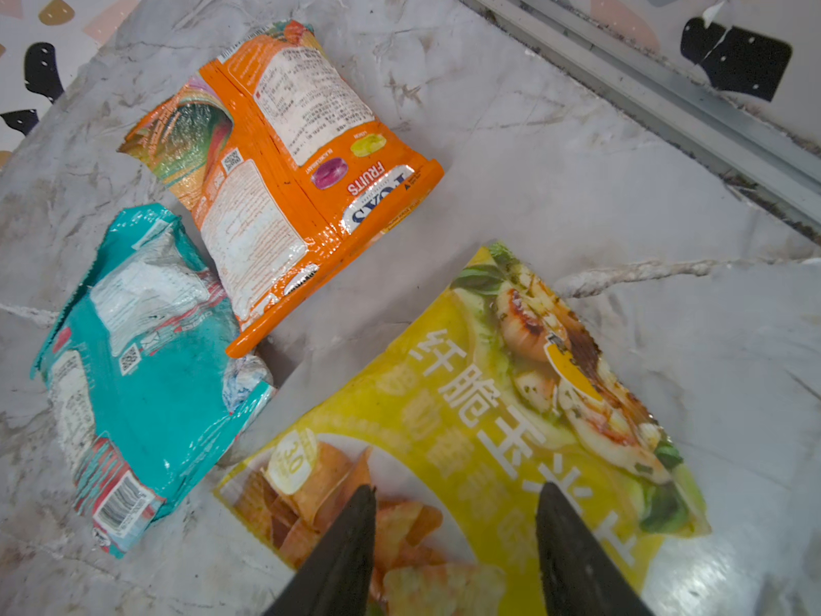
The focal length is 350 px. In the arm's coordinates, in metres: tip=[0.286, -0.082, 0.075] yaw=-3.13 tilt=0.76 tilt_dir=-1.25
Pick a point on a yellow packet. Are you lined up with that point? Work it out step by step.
Yellow packet: pixel (479, 416)
Where the gripper would land if it went straight down: (469, 493)
Error right in the picture ~ 0.002 m
Error up in the picture ~ 0.021 m
Picture right, in the arm's axes = (cos(yaw), sin(yaw)) = (cos(-3.13), sin(-3.13)) = (-1.000, -0.012)
Picture up, in the arm's axes = (-sin(yaw), cos(yaw)) = (0.012, -1.000)
Move = error right * picture right + error up * picture up = 0.002 * (-1.000, -0.012) + 0.021 * (0.012, -1.000) = (-0.002, -0.021) m
Target = tip + move = (0.286, -0.082) + (-0.002, -0.021) = (0.284, -0.103) m
Distance to move = sqrt((-0.002)**2 + (-0.021)**2) = 0.021 m
Lined up (within 0.02 m)? 0.021 >= 0.02, so no
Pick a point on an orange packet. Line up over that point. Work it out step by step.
Orange packet: pixel (281, 176)
Where the gripper would land if it went straight down: (469, 493)
Error right in the picture ~ -0.096 m
Error up in the picture ~ 0.124 m
Picture right, in the arm's axes = (cos(yaw), sin(yaw)) = (cos(-3.13), sin(-3.13)) = (-1.000, -0.012)
Picture up, in the arm's axes = (-sin(yaw), cos(yaw)) = (0.012, -1.000)
Move = error right * picture right + error up * picture up = -0.096 * (-1.000, -0.012) + 0.124 * (0.012, -1.000) = (0.097, -0.123) m
Target = tip + move = (0.286, -0.082) + (0.097, -0.123) = (0.383, -0.205) m
Distance to move = sqrt(0.097**2 + (-0.123)**2) = 0.157 m
Lined up already (within 0.02 m)? 0.157 >= 0.02, so no
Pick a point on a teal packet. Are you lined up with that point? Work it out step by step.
Teal packet: pixel (148, 384)
Where the gripper would land if it went straight down: (469, 493)
Error right in the picture ~ -0.173 m
Error up in the picture ~ 0.033 m
Picture right, in the arm's axes = (cos(yaw), sin(yaw)) = (cos(-3.13), sin(-3.13)) = (-1.000, -0.012)
Picture up, in the arm's axes = (-sin(yaw), cos(yaw)) = (0.012, -1.000)
Move = error right * picture right + error up * picture up = -0.173 * (-1.000, -0.012) + 0.033 * (0.012, -1.000) = (0.173, -0.031) m
Target = tip + move = (0.286, -0.082) + (0.173, -0.031) = (0.459, -0.113) m
Distance to move = sqrt(0.173**2 + (-0.031)**2) = 0.176 m
Lined up (within 0.02 m)? 0.176 >= 0.02, so no
